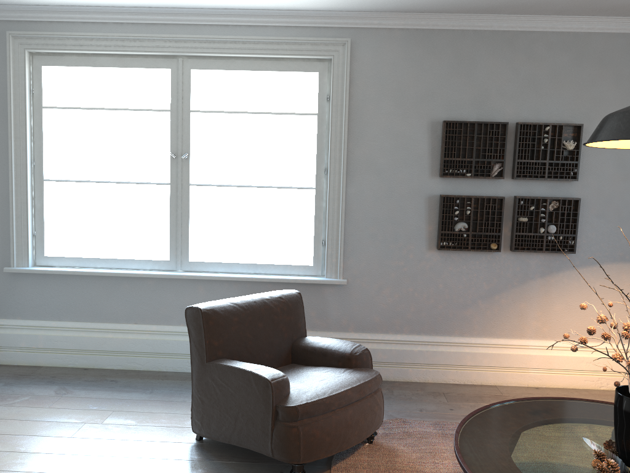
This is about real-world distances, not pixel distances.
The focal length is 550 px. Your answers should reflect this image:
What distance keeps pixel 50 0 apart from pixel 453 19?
2890 mm

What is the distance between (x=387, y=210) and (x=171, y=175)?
168 cm

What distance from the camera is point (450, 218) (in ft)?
13.3

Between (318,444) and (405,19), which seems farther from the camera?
(405,19)

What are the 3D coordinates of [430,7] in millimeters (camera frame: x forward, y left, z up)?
(3790, -806, 1568)

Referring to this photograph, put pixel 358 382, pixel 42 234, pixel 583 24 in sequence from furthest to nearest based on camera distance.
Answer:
pixel 42 234
pixel 583 24
pixel 358 382

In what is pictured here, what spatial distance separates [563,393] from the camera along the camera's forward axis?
4.04 m

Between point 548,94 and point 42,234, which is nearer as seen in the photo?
point 548,94

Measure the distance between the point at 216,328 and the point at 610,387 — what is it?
3.07m

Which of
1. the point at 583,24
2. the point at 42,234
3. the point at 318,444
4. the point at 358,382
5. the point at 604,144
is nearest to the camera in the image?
the point at 604,144

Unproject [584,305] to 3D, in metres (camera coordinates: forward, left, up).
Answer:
(2.26, -1.12, -0.30)

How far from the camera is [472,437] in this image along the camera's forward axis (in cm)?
221

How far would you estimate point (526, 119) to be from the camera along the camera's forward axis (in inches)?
159

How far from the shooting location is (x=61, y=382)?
13.0 ft

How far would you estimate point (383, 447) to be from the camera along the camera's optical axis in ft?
10.1

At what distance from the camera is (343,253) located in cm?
418

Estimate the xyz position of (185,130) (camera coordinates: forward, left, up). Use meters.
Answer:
(4.18, 0.99, 0.78)

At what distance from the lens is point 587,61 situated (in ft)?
13.1

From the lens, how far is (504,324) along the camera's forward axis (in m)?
4.18

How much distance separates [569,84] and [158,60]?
3.06 metres

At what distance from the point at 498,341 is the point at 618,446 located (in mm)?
2166

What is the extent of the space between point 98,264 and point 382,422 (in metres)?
2.49

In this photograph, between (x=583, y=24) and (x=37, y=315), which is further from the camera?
(x=37, y=315)
